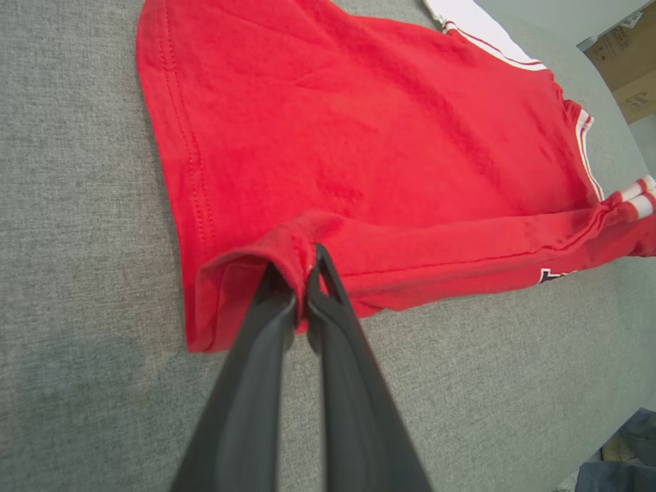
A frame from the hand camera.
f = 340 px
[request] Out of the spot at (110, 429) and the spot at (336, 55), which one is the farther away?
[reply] the spot at (336, 55)
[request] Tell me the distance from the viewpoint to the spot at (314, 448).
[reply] 156 mm
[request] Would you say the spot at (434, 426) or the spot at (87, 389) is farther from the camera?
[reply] the spot at (434, 426)
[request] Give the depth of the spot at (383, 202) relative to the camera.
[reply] 207 mm
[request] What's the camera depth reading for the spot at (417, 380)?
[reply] 192 mm
